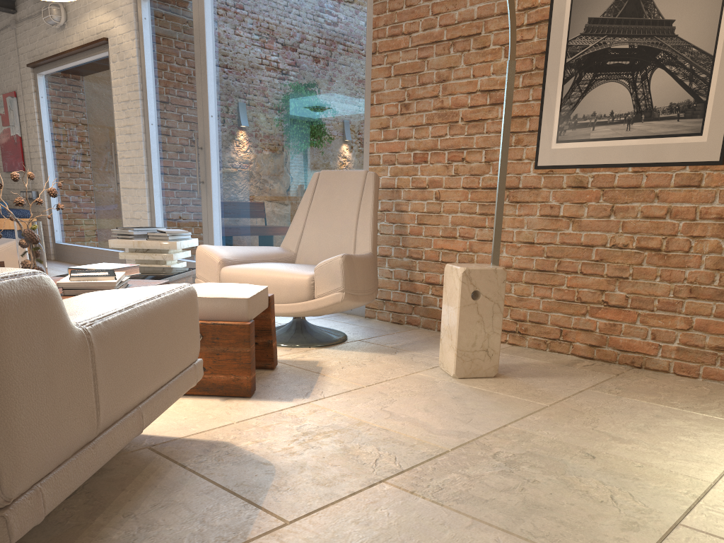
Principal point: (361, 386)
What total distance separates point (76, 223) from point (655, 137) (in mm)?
6783

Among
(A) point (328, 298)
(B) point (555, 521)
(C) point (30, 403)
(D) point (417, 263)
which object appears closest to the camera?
(C) point (30, 403)

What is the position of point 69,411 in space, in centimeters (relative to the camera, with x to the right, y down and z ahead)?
(-57, 5, 120)

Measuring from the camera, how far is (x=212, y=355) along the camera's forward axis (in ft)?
8.17

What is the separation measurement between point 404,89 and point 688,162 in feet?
5.89

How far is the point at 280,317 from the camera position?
437cm

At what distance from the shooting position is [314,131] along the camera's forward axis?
4.55 m

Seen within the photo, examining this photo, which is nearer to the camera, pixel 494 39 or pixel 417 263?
pixel 494 39

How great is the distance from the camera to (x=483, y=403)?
2546 millimetres

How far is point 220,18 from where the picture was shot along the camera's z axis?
5.03m

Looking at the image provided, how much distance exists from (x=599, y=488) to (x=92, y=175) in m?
7.00

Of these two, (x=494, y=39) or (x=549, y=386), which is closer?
(x=549, y=386)

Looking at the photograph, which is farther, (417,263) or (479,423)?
(417,263)

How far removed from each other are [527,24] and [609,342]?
1.72 m

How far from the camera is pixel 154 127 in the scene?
5975 mm

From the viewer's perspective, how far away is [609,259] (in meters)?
3.17

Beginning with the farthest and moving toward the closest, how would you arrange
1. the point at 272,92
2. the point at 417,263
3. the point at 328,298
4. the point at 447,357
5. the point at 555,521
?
1. the point at 272,92
2. the point at 417,263
3. the point at 328,298
4. the point at 447,357
5. the point at 555,521

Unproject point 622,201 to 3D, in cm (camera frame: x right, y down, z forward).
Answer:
(130, -92, 308)

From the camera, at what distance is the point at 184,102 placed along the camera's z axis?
220 inches

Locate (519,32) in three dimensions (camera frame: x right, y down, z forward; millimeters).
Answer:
(835, -1880, 3272)

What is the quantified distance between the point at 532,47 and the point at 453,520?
278 cm

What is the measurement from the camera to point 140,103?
5.91 meters

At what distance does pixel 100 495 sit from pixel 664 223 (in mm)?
2743
